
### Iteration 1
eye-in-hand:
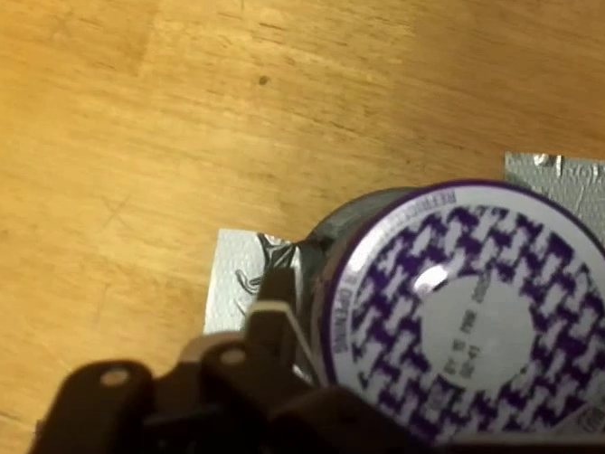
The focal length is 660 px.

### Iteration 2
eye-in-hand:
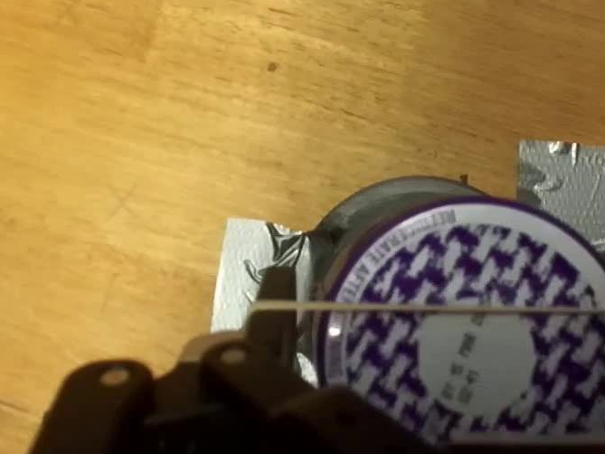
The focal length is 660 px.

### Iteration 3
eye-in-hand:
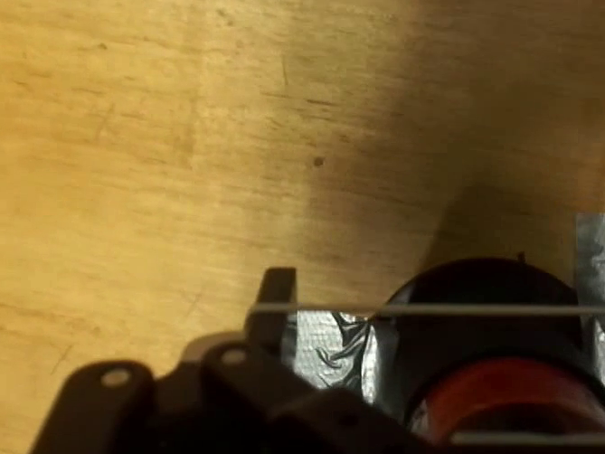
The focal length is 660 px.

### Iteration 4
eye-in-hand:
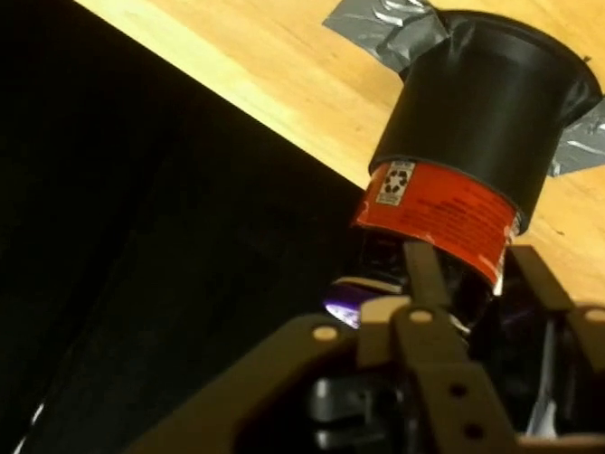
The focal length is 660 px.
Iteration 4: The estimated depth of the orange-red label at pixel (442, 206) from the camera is 26.2 cm.
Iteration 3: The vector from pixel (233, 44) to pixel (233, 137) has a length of 3.7 cm.
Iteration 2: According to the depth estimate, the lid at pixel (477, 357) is 13.4 cm from the camera.
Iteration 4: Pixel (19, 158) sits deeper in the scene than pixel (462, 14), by 44.1 cm.
